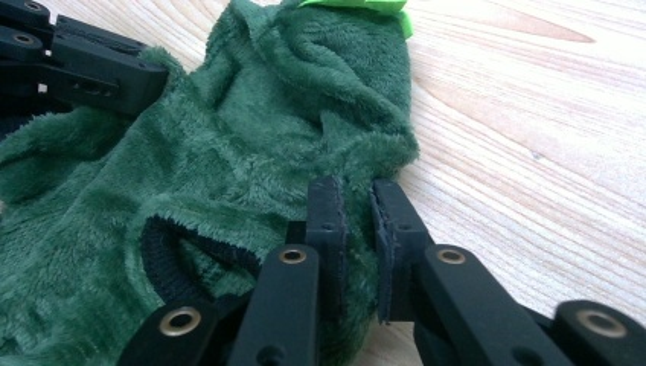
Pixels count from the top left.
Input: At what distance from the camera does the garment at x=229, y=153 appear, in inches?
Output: The camera sees the garment at x=229, y=153 at a depth of 4.5 inches.
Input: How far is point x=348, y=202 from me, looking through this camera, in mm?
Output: From the lens, point x=348, y=202 is about 94 millimetres away.
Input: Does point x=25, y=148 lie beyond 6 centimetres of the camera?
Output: yes
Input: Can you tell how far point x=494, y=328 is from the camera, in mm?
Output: From the lens, point x=494, y=328 is about 50 millimetres away.
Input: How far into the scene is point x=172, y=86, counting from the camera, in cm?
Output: The distance between the lens and point x=172, y=86 is 13.3 centimetres.
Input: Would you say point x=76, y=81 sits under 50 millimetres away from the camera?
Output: no
